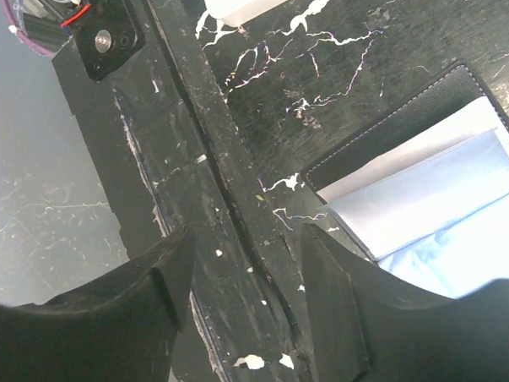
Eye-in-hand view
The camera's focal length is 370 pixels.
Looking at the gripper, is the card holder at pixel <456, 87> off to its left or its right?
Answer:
right
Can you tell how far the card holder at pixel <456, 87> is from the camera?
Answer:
0.175 m
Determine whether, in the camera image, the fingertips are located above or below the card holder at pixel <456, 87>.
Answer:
below
